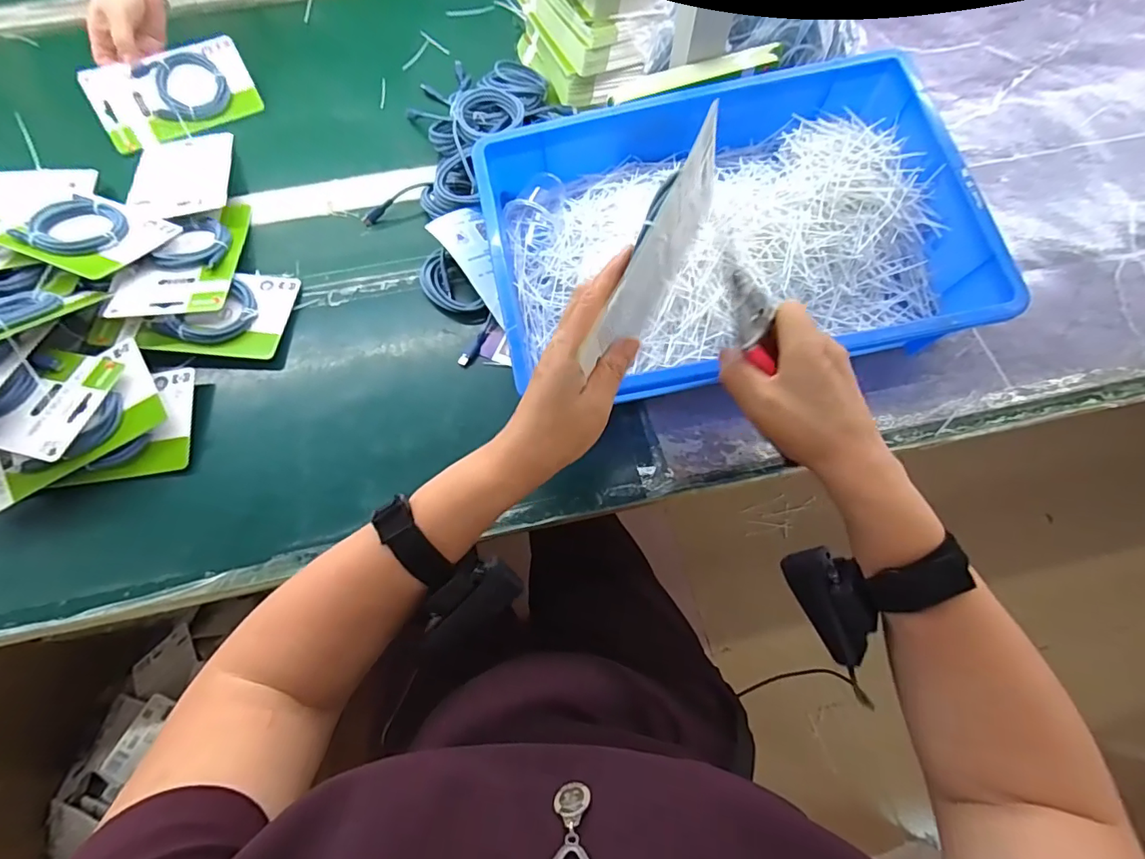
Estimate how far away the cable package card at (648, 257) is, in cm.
33.6
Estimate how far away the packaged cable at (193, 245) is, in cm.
52.6
